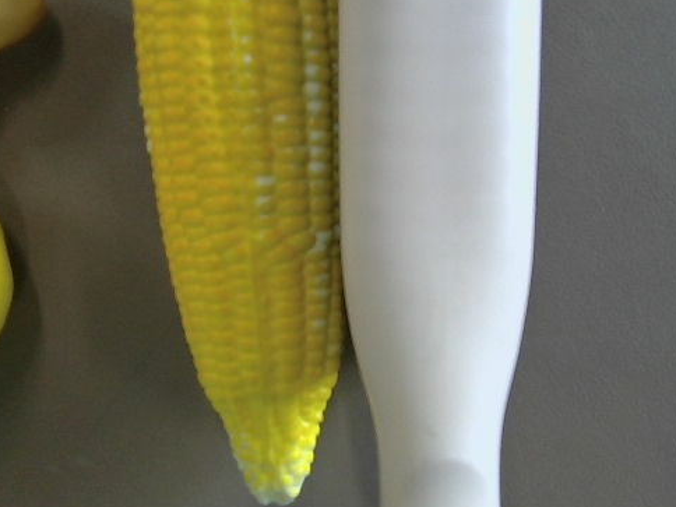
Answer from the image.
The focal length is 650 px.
<question>So how far away from us is point (379,380) in this picture? Tell me briefly.</question>
<answer>112 millimeters or so.</answer>
<question>Depth to point (467,504), please. Answer in a sentence.</question>
<answer>I'd estimate 107 millimeters.</answer>
<question>Which is at a greater distance from the camera, point (38,379) or point (590,299)? Answer in a sentence.</question>
<answer>Point (38,379) sits farther back.</answer>
<question>Measure the straight-line distance from point (449,161) to point (467,504). Tell me briefly.</question>
<answer>roughly 57 millimeters</answer>
<question>i need the depth for point (647,233)
Answer in a sentence.</question>
<answer>The depth is 175 millimeters.</answer>
<question>What's the z-distance of point (449,161) from the camera? Tell me briefly.</question>
<answer>103 millimeters from the camera.</answer>
<question>I need to know if point (479,115) is closer than 200 millimeters to the camera. Reply YES or NO.</question>
<answer>YES</answer>
